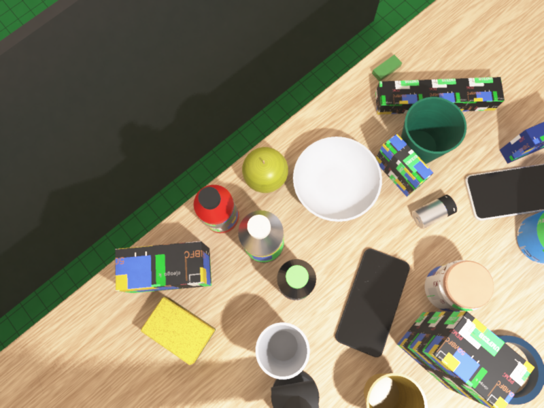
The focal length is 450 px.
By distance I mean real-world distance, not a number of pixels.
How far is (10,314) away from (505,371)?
1335 mm

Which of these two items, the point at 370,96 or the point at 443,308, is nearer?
the point at 443,308

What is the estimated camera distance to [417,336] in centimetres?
63.1

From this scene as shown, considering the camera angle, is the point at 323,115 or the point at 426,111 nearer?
the point at 426,111

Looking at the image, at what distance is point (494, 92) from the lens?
74.8 centimetres

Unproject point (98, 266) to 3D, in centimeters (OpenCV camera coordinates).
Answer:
(-52.1, 18.9, 136.8)

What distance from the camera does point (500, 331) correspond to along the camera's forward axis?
69.6 cm

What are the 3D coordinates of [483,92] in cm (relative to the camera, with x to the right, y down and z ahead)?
(34.9, -18.4, 74.8)

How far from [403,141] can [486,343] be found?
0.310 m

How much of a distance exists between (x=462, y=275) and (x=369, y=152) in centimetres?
23.4

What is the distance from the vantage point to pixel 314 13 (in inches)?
47.58

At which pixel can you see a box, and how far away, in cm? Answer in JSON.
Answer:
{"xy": [162, 267], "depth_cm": 66.0}

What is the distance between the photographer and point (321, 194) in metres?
0.752

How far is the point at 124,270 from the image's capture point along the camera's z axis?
2.168 ft

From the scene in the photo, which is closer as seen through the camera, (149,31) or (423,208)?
(423,208)

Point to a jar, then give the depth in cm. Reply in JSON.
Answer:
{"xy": [459, 286], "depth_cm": 62.0}

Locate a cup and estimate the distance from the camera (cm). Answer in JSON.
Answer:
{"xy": [434, 128], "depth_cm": 75.2}

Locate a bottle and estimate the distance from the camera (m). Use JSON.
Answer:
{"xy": [216, 209], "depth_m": 0.646}

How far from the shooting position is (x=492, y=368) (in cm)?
51.6

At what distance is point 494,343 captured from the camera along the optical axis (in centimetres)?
52.2

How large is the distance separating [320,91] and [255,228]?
990 mm
